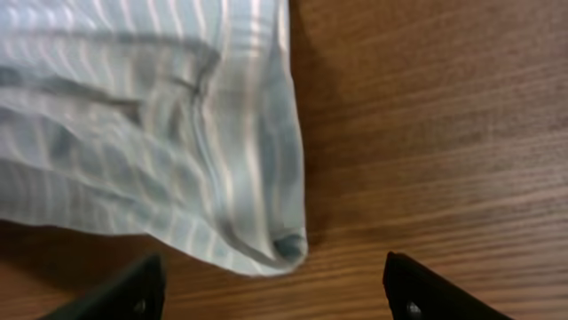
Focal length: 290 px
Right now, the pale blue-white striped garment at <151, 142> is 8 cm from the gripper tips.
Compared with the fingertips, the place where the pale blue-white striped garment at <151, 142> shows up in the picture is higher.
